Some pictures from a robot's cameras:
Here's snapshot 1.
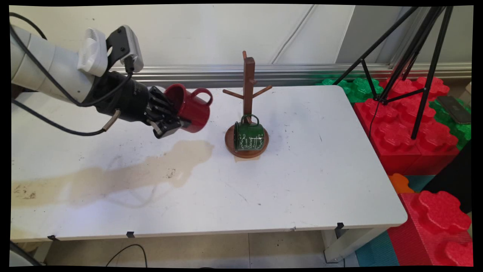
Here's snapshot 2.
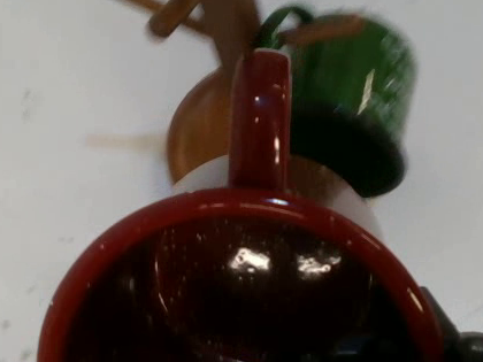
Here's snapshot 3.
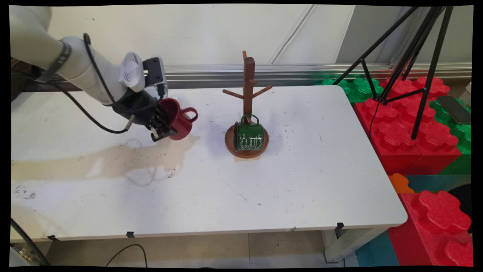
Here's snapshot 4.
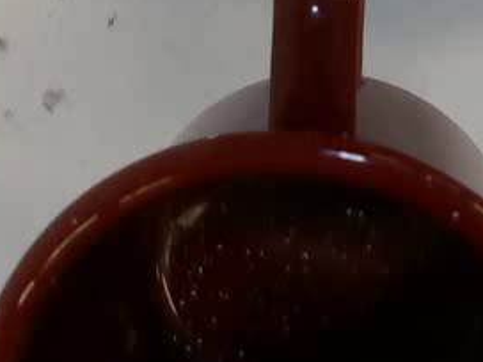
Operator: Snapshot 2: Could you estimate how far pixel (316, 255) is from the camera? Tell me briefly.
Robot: About 203 millimeters from the camera.
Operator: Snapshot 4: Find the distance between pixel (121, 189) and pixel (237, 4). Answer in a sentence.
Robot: My estimate is 222 millimeters.
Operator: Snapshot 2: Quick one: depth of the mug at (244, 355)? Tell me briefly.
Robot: 211 millimeters from the camera.
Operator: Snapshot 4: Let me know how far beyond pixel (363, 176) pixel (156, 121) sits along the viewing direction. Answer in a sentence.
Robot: It's 224 millimeters deeper.
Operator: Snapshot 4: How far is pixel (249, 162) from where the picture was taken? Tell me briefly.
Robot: Looks like 140 millimeters.
